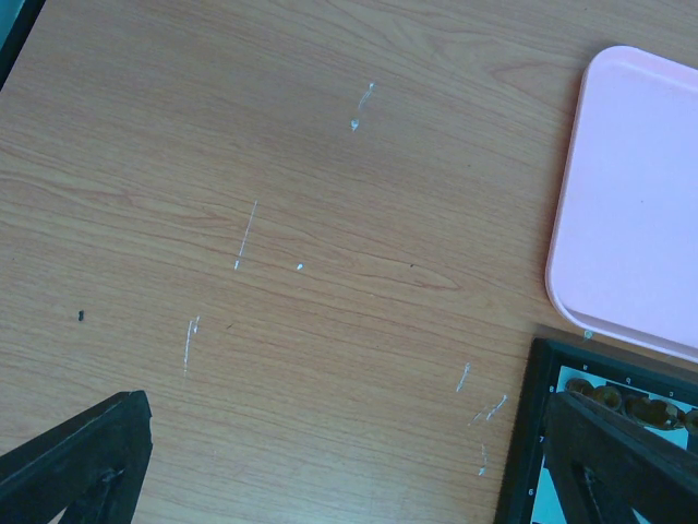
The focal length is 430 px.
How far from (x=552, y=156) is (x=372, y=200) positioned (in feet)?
0.464

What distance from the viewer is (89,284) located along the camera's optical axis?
0.257 meters

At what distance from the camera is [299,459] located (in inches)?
10.12

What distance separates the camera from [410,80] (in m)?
0.307

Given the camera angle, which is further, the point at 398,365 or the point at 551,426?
the point at 398,365

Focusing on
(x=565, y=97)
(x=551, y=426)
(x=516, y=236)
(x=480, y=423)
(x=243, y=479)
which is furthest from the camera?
(x=565, y=97)

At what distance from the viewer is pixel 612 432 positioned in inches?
2.82

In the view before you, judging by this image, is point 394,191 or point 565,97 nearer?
point 394,191

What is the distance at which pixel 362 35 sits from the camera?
1.010 feet

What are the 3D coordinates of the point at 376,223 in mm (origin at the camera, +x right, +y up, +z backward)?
(22, 28, -287)

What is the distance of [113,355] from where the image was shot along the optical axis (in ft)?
0.827

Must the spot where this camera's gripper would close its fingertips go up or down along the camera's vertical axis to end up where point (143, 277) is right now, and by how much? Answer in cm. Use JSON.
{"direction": "up", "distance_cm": 2.6}

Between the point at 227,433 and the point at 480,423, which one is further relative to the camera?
the point at 480,423

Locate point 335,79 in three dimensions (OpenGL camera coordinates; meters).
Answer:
(-0.007, 0.130, -0.299)

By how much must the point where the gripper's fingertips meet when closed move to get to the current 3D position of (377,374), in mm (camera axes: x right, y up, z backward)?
(20, -36, -176)

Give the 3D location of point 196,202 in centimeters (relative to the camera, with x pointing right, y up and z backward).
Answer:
(-9.5, 4.0, -27.3)

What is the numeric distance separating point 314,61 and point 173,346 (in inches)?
8.41

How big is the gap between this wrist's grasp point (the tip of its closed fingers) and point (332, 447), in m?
0.183

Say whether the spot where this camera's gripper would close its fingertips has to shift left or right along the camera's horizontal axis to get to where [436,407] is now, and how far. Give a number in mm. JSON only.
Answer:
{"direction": "right", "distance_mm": 58}

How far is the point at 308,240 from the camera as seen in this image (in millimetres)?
279

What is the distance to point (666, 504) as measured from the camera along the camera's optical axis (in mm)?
60

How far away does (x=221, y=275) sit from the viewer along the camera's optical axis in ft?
0.879

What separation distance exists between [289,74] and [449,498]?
29.9 cm

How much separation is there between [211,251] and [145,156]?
7.5 centimetres

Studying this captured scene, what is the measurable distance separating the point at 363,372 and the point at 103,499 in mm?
200

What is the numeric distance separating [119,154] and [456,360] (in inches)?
10.05

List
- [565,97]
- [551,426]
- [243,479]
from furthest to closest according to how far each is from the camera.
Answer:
1. [565,97]
2. [243,479]
3. [551,426]
